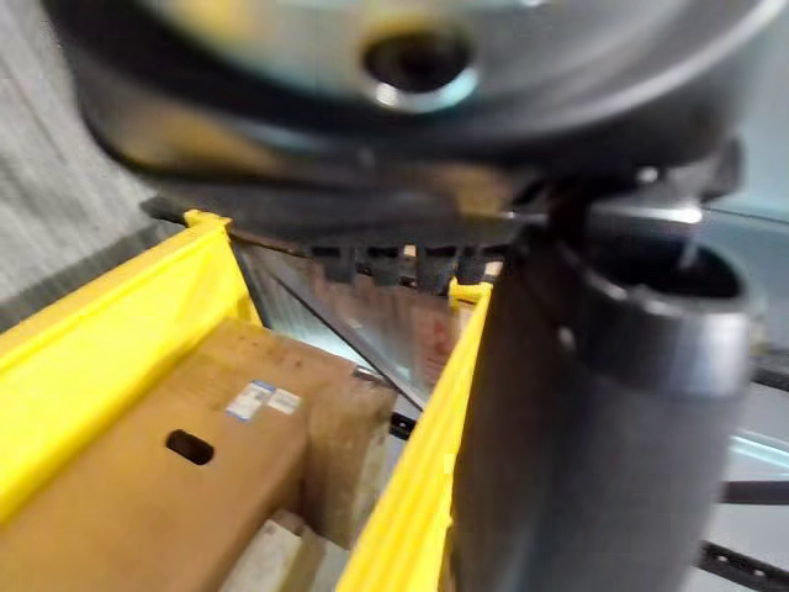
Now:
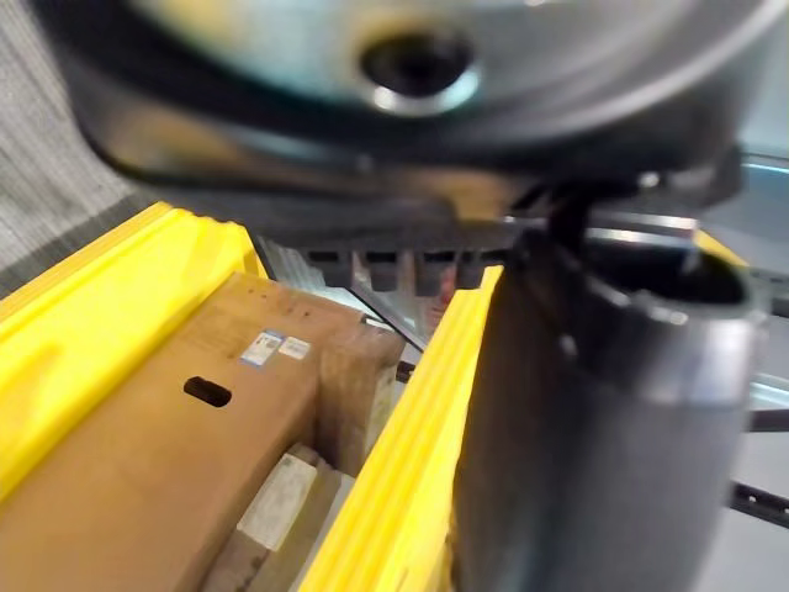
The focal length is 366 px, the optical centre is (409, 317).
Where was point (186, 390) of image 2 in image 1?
[167, 444]
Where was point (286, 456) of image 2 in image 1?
[269, 523]
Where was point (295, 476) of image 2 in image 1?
[277, 547]
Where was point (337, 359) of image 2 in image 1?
[327, 415]
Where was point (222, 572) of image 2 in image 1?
out of view
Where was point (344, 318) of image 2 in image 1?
[336, 371]
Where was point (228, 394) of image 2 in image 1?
[210, 449]
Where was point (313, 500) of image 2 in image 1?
[295, 573]
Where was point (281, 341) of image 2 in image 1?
[270, 393]
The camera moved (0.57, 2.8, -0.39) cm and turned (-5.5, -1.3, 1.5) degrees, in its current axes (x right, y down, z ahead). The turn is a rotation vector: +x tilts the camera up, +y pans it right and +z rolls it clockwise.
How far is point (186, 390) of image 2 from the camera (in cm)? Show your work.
Same point in image 1: (167, 444)
Lens distortion: small
Corrected for the turn = (167, 444) rotated by (5.5, 1.3, -1.5) degrees = (188, 410)
Shift in y = 410 - 390 = 20 px
Pixels from centre = 410 - 317 = 93 px
Depth = (focal length × move down - pixels from centre × move ahead) / shift = (366 × 2.8 - 93 × (-0.39)) / 20 = (1024.8 - (-36.27)) / 20 = 1061.07 / 20 = 53.1 cm
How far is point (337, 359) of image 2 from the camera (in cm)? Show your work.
Same point in image 1: (327, 415)
Lens distortion: small
Corrected for the turn = (327, 415) rotated by (5.5, 1.3, -1.5) degrees = (339, 380)
Shift in y = 380 - 359 = 21 px
Pixels from centre = 380 - 317 = 63 px
Depth = (focal length × move down - pixels from centre × move ahead) / shift = (366 × 2.8 - 63 × (-0.39)) / 21 = (1024.8 - (-24.57)) / 21 = 1049.37 / 21 = 50.0 cm
